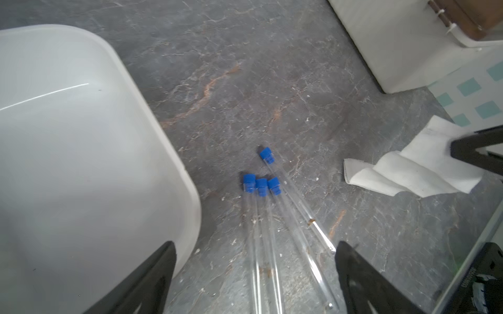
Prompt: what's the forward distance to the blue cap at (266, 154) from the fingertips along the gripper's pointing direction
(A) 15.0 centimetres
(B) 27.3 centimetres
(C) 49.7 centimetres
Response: (A) 15.0 centimetres

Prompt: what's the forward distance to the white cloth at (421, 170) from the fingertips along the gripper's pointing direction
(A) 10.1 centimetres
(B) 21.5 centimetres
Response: (A) 10.1 centimetres

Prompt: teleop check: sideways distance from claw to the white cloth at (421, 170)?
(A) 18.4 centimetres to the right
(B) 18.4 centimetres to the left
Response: (A) 18.4 centimetres to the right

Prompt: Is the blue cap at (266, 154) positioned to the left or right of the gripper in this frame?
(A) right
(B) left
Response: (A) right

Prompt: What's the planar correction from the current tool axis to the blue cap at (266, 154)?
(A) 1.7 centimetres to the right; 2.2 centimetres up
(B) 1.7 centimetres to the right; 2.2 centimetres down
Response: (B) 1.7 centimetres to the right; 2.2 centimetres down

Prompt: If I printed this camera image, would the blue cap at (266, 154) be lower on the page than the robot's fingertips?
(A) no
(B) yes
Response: (A) no

